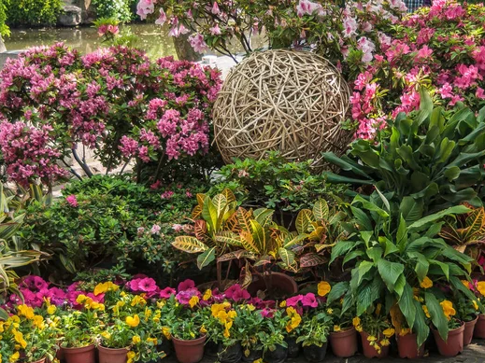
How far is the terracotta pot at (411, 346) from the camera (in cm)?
424.0
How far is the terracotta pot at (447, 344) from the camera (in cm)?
426.6
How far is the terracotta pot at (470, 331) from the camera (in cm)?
439.1
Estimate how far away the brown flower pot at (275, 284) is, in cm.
477.3
